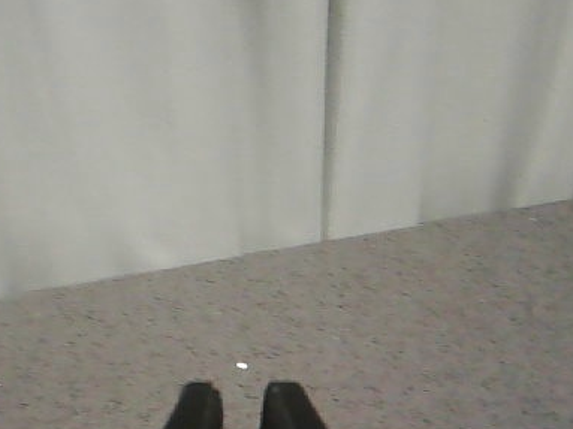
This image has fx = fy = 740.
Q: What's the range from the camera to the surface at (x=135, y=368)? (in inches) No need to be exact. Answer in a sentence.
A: The camera is separated from the surface at (x=135, y=368) by 19 in.
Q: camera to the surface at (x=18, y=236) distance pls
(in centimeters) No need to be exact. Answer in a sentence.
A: In this image, the depth of the surface at (x=18, y=236) is roughly 52 cm.
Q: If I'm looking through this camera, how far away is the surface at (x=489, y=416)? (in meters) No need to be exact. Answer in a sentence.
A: In this image, the depth of the surface at (x=489, y=416) is roughly 0.47 m.
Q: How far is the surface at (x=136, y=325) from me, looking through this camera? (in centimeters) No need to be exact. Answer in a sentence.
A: The estimated depth of the surface at (x=136, y=325) from the camera is 51 cm.
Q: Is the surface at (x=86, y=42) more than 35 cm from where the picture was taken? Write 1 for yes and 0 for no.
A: 1
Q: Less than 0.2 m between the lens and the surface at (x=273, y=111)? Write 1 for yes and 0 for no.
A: 0
